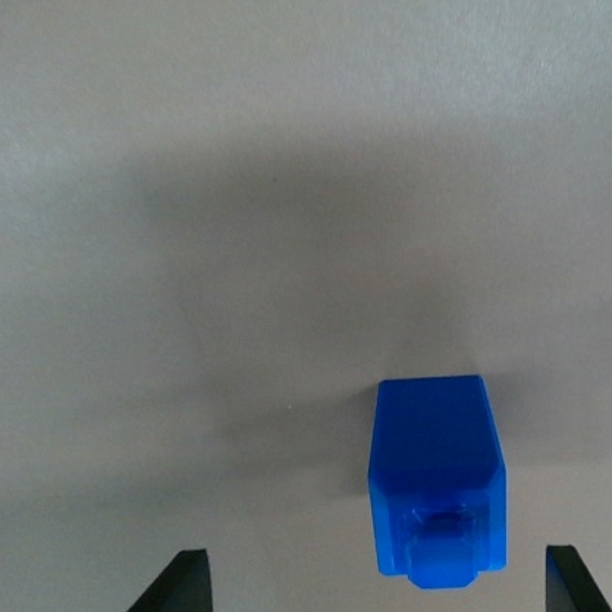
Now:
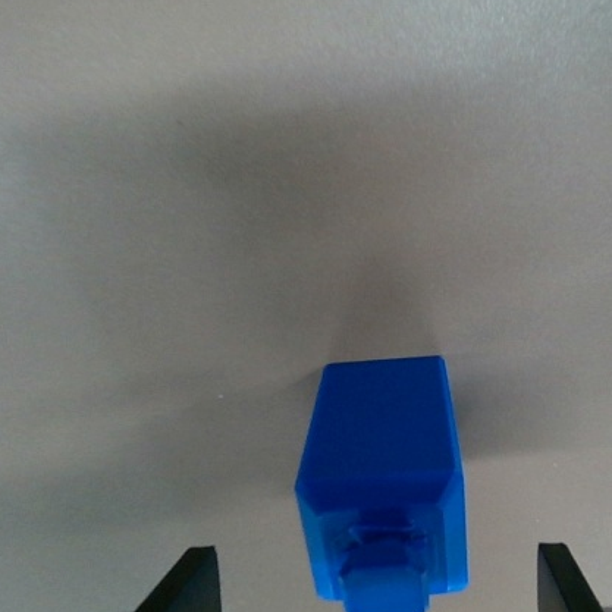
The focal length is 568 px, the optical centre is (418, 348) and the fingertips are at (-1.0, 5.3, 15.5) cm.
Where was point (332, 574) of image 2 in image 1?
[395, 551]
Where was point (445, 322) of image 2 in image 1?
[484, 346]
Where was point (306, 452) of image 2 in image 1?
[373, 447]
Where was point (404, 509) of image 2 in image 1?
[457, 494]
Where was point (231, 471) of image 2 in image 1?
[294, 473]
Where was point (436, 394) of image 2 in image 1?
[478, 405]
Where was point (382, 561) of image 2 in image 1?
[442, 534]
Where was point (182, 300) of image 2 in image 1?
[263, 322]
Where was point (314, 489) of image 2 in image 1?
[384, 475]
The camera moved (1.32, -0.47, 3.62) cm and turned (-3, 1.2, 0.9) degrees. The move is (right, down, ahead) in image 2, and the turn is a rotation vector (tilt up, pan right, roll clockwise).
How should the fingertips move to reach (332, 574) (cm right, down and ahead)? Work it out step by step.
Match in image 1: (395, 551)
Lens distortion: small
Corrected for the turn = (395, 551) rotated by (3, -1.2, -0.9) degrees = (386, 519)
Shift in y = 519 - 574 = -55 px
Pixels from centre = 519 - 348 = 171 px
Depth = (focal length * move down - pixels from centre * move ahead) / shift = (568 * (-0.47) - 171 * 3.62) / (-55) = (-266.96 - 619.02) / (-55) = -885.98 / (-55) = 16.1 cm
Right of the camera = (x - centre x) * depth / focal length = (332 - 418) * 16.1 / 568 = -2.4 cm
Down from the camera = (y - centre y) * depth / focal length = (574 - 348) * 16.1 / 568 = 6.4 cm
From the fingertips = (right, down, depth) - fingertips = (-2.4, 6.4, 16.1) - (-1.0, 5.3, 15.5) = (-1.4, 1.1, 0.6) cm
Would the fingertips close on that exact spot? maybe
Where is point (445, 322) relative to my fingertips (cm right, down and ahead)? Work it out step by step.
Match in image 1: (484, 346)
Lens distortion: small
Corrected for the turn = (484, 346) rotated by (3, -1.2, -0.9) degrees = (472, 315)
Shift in x = 472 - 445 = 27 px
Pixels from centre = 472 - 418 = 54 px
Depth = (focal length * move right - pixels from centre * move ahead) / shift = (568 * 1.32 - 54 * 3.62) / 27 = (749.76 - 195.48) / 27 = 554.28 / 27 = 20.5 cm
Right of the camera = (x - centre x) * depth / focal length = (445 - 418) * 20.5 / 568 = 1.0 cm
Down from the camera = (y - centre y) * depth / focal length = (322 - 348) * 20.5 / 568 = -0.9 cm
From the fingertips = (right, down, depth) - fingertips = (1.0, -0.9, 20.5) - (-1.0, 5.3, 15.5) = (2.0, -6.2, 5.0) cm
Would the fingertips close on that exact spot? no
